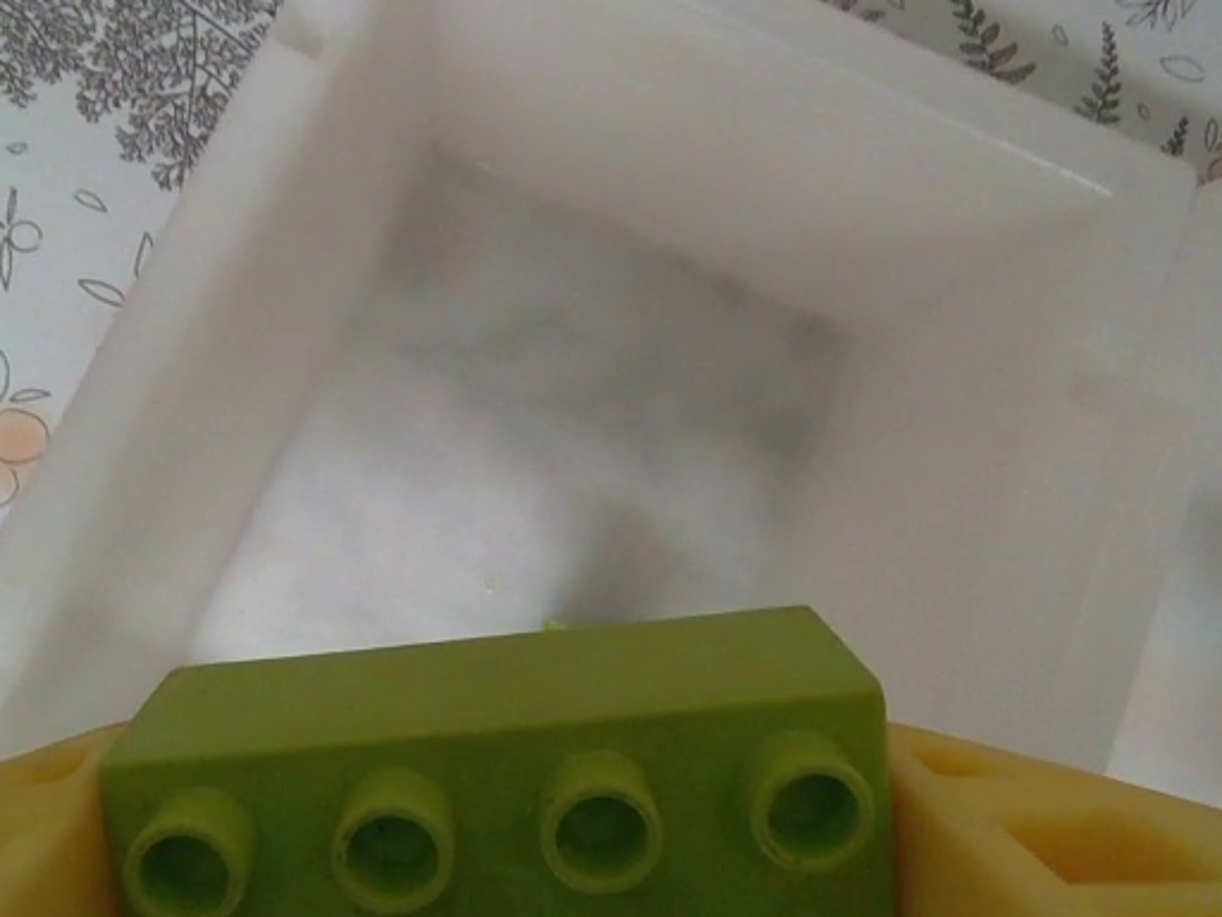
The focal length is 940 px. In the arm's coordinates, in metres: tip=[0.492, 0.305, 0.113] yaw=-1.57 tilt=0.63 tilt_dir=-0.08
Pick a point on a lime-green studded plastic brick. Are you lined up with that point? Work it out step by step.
Lime-green studded plastic brick: at (638, 805)
Going straight down, the gripper lands at: (505, 767)
Offset right in the picture ≈ 0.008 m
Offset up in the picture ≈ 0.002 m
Picture right, in the arm's axes = (cos(yaw), sin(yaw)) = (cos(-1.57), sin(-1.57)) = (0.001, -1.000)
Picture up, in the arm's axes = (-sin(yaw), cos(yaw)) = (1.000, 0.001)
Move = offset right * picture right + offset up * picture up = 0.008 * (0.001, -1.000) + 0.002 * (1.000, 0.001) = (0.002, -0.008) m
Target = tip + move = (0.492, 0.305) + (0.002, -0.008) = (0.494, 0.297) m
Length of the move = sqrt(0.002^2 + (-0.008)^2) = 0.008 m
Lined up (within 0.02 m)? 0.008 < 0.02, so yes
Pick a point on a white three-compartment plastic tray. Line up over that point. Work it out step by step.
White three-compartment plastic tray: at (500, 56)
Going straight down, the gripper lands at: (505, 767)
Offset right in the picture ≈ 0.003 m
Offset up in the picture ≈ 0.101 m
Picture right, in the arm's axes = (cos(yaw), sin(yaw)) = (cos(-1.57), sin(-1.57)) = (0.001, -1.000)
Picture up, in the arm's axes = (-sin(yaw), cos(yaw)) = (1.000, 0.001)
Move = offset right * picture right + offset up * picture up = 0.003 * (0.001, -1.000) + 0.101 * (1.000, 0.001) = (0.101, -0.003) m
Target = tip + move = (0.492, 0.305) + (0.101, -0.003) = (0.593, 0.302) m
Length of the move = sqrt(0.101^2 + (-0.003)^2) = 0.101 m
Already lined up (within 0.02 m)? 0.101 >= 0.02, so no
